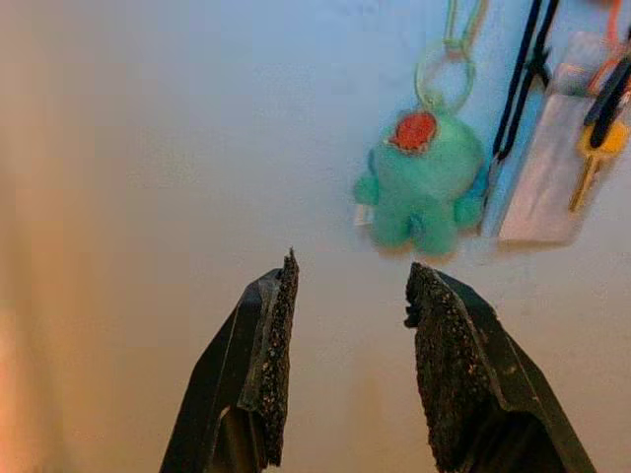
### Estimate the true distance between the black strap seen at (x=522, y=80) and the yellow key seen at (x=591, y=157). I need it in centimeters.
They're about 7.2 cm apart.

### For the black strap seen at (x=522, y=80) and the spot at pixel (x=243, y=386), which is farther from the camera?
the black strap seen at (x=522, y=80)

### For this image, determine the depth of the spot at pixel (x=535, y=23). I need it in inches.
About 10.0 in.

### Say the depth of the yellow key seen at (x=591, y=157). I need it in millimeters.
Around 273 mm.

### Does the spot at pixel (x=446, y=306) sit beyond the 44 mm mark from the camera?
Yep

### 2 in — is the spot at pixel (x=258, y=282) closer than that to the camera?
Nope

